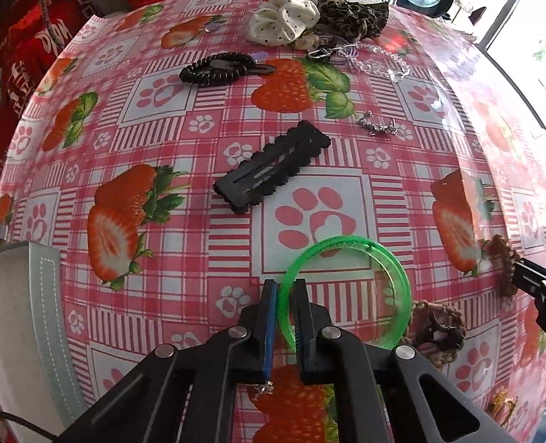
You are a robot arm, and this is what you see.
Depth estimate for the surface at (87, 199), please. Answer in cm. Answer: Roughly 14.4cm.
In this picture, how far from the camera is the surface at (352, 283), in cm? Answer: Roughly 12.9cm.
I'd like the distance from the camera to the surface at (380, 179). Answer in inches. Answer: Roughly 5.8in.
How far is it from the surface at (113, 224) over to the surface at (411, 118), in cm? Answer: Roughly 24.9cm.
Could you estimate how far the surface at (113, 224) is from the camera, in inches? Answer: Roughly 5.5in.
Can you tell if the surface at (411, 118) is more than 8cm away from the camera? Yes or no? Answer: Yes.
